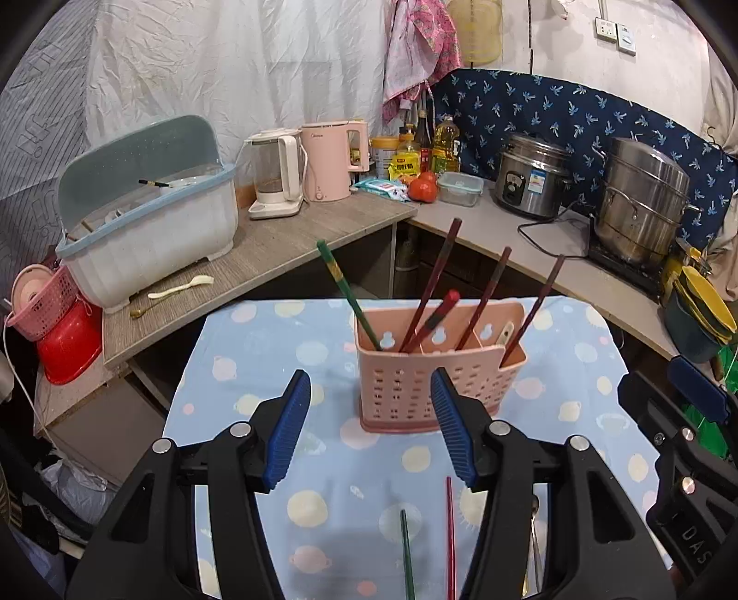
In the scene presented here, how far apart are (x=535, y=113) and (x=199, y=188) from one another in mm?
1138

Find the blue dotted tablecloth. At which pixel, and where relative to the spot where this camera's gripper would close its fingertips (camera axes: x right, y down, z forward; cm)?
(258,369), offset (-16.1, 6.8, 25.5)

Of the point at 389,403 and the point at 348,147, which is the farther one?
the point at 348,147

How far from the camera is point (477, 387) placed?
0.908ft

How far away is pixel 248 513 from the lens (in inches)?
1.80

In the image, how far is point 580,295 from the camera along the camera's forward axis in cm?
49.4

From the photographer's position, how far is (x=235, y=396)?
35.1cm

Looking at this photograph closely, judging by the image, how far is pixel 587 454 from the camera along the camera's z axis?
0.179 ft

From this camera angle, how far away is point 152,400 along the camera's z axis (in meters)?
0.469

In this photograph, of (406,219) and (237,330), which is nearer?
(237,330)

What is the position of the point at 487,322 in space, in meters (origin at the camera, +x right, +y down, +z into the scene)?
(0.135, 0.026, 0.305)

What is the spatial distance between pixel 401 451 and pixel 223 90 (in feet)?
2.880

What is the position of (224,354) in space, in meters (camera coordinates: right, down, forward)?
(-0.228, 0.086, 0.401)

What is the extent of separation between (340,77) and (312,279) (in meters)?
0.763

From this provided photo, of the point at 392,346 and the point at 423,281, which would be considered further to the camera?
the point at 423,281

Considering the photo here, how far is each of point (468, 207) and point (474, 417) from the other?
0.867 meters

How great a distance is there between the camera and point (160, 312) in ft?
1.330

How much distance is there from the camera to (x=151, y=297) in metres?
0.429
